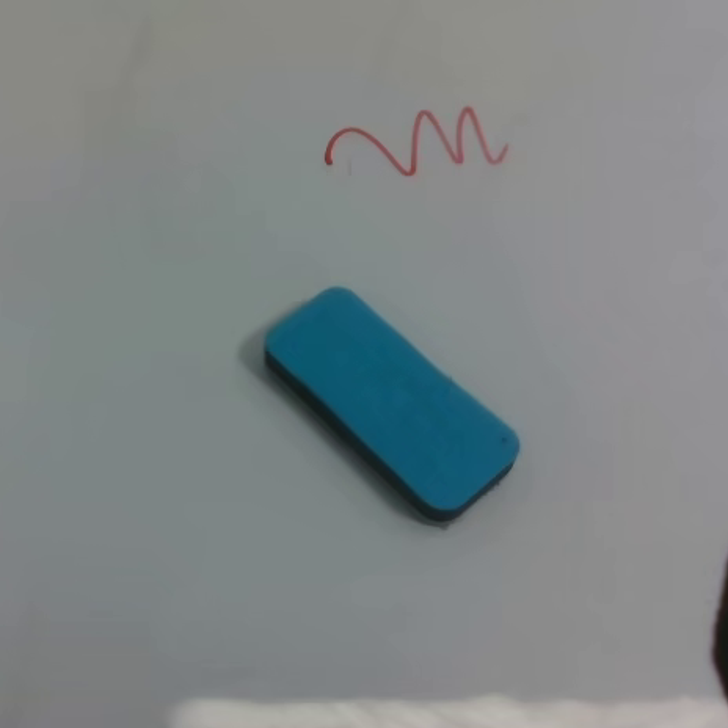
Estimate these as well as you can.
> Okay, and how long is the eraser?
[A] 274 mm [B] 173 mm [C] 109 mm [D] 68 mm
C
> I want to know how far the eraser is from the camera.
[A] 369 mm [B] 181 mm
A
